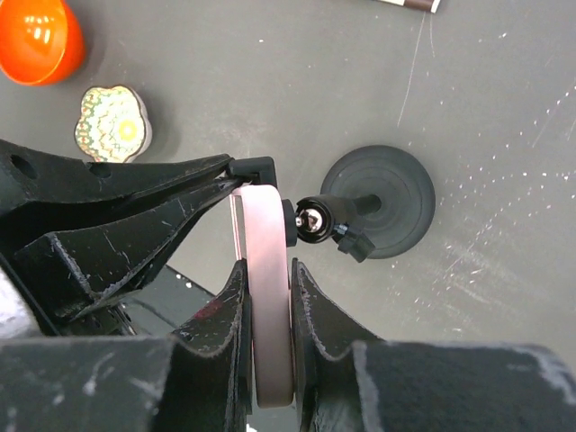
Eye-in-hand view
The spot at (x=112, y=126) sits 43 cm from the camera.
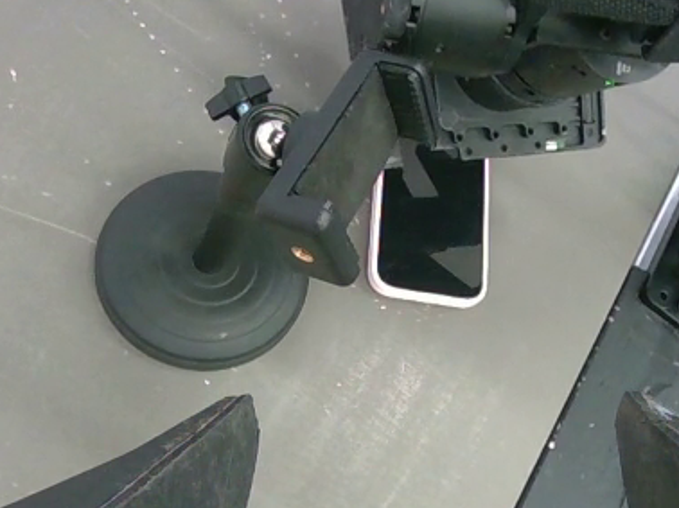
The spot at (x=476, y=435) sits 41 cm from the camera.
